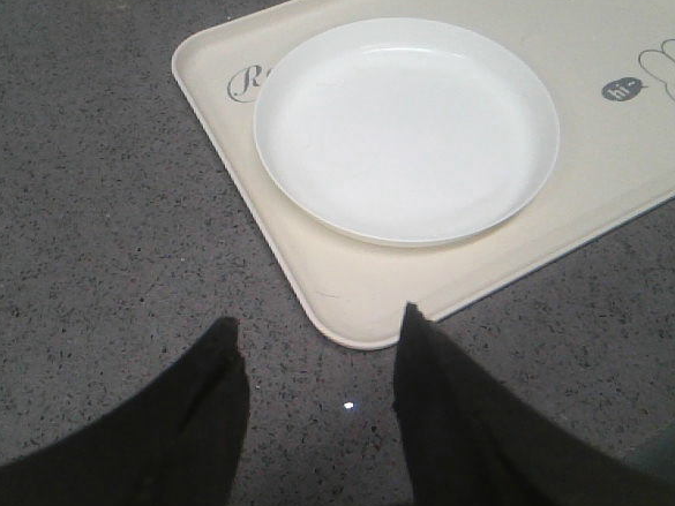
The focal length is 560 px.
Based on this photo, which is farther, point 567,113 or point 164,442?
point 567,113

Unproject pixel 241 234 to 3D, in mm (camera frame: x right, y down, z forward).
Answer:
(-55, -11, 323)

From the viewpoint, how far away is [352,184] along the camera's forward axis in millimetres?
337

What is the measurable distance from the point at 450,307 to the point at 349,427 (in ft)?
0.26

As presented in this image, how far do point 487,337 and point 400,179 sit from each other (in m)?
0.11

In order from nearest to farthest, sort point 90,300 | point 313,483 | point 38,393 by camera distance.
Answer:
point 313,483 → point 38,393 → point 90,300

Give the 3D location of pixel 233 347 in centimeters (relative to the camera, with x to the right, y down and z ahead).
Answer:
(-2.0, 1.8, 10.8)

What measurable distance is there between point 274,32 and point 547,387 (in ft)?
0.99

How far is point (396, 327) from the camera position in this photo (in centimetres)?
29.1

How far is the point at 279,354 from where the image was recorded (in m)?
0.29

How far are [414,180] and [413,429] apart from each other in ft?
0.79

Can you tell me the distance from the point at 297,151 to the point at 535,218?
0.15 meters

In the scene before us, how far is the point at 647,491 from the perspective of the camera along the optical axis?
66mm

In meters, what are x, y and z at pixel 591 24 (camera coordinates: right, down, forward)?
(0.183, -0.165, 0.409)

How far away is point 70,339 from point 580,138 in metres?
0.32

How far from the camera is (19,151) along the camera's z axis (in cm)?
35.7

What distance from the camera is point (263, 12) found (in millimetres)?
407

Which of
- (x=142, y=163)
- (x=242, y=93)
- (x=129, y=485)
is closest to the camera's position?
(x=129, y=485)

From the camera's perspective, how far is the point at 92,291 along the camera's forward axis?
0.31 metres

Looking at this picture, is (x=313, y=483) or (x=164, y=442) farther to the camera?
(x=313, y=483)

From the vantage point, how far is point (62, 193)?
0.34m

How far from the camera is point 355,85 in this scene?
379mm
